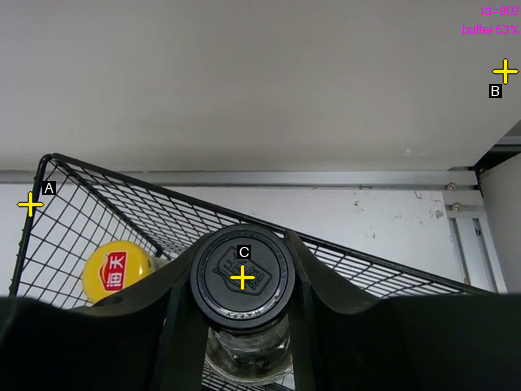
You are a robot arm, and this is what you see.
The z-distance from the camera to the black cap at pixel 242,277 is 9.2 centimeters.
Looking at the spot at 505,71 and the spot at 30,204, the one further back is the spot at 505,71.
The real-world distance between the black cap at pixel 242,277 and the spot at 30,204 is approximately 14.9 centimeters.
